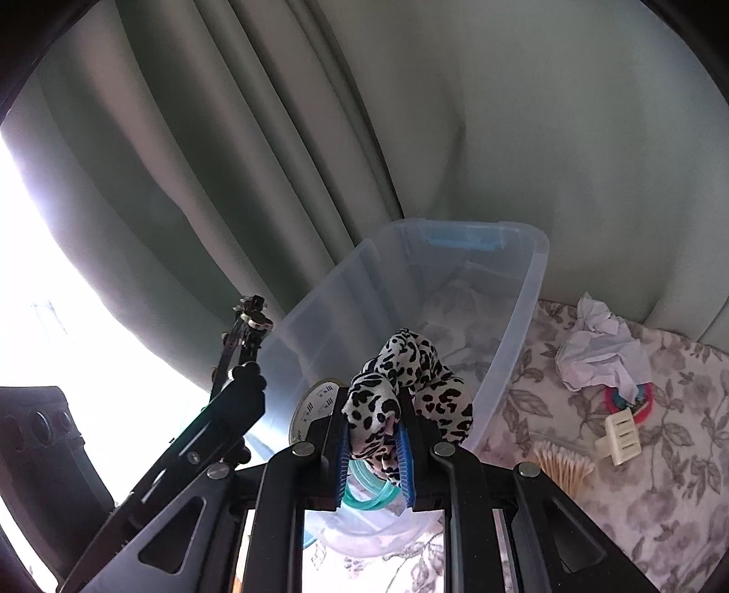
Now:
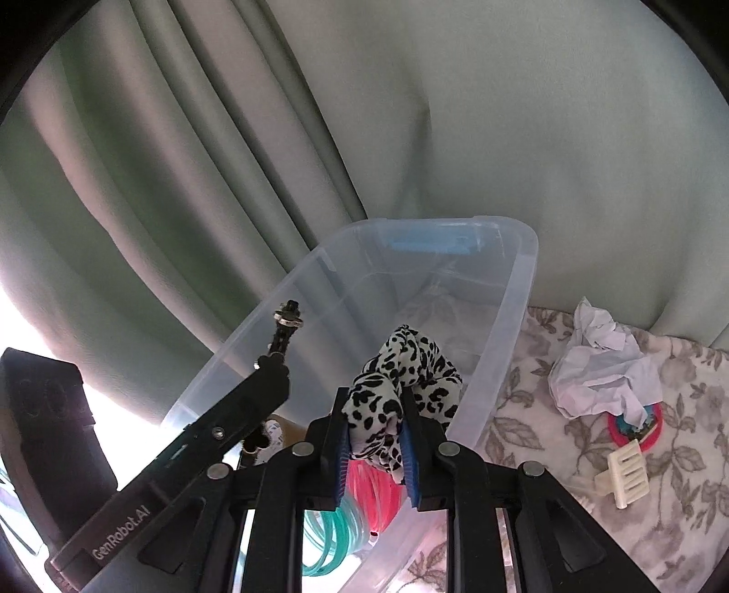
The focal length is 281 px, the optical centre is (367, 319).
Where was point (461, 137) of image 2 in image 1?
[490, 155]
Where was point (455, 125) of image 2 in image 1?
[486, 145]
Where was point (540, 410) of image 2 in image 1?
[548, 385]
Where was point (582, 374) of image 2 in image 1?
[583, 353]
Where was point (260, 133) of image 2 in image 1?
[317, 137]
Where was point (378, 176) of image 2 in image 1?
[418, 182]
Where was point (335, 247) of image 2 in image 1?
[381, 240]
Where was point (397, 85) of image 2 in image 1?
[439, 106]
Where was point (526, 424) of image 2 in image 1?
[537, 396]
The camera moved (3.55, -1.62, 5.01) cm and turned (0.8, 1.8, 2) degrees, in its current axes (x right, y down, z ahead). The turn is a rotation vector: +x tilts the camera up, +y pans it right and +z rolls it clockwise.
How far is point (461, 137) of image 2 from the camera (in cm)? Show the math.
Match in image 1: (490, 155)
Lens distortion: too large to triangulate
Estimated depth ≈ 19.8 cm
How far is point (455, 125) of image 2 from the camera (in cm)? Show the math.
Match in image 1: (486, 145)
Lens distortion: too large to triangulate
Estimated depth ≈ 19.2 cm
